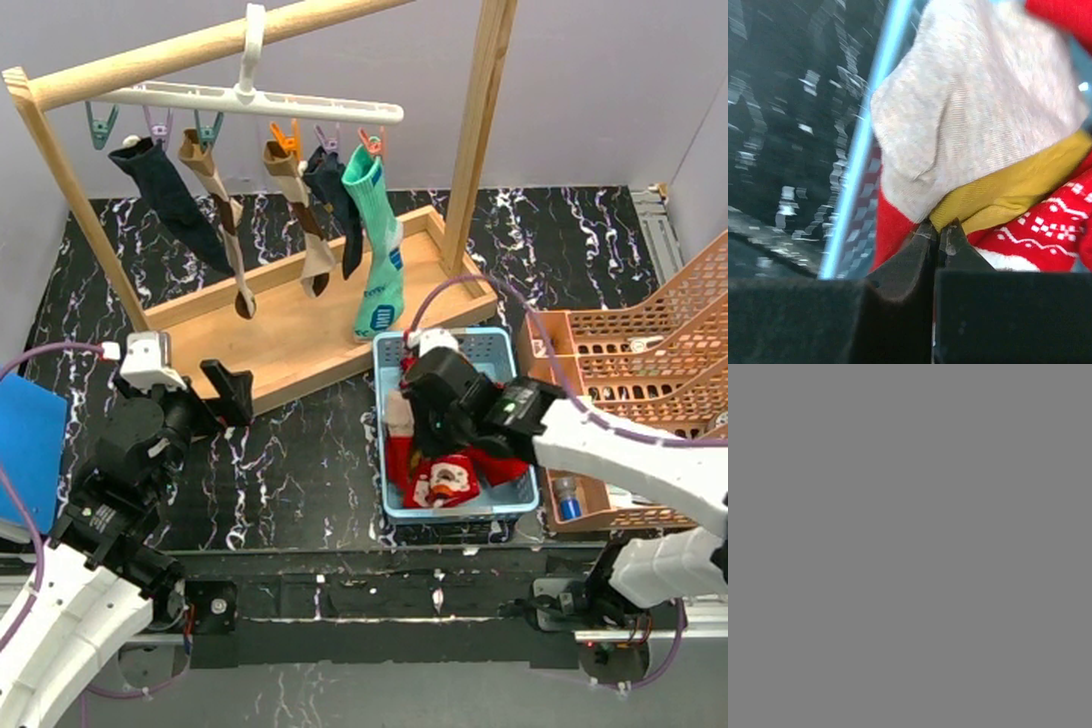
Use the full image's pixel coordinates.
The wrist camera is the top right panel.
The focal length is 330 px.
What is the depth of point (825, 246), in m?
0.28
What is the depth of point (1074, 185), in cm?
16.5
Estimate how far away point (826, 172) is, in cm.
25.9
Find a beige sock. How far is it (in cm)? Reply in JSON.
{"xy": [977, 114], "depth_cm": 12.5}
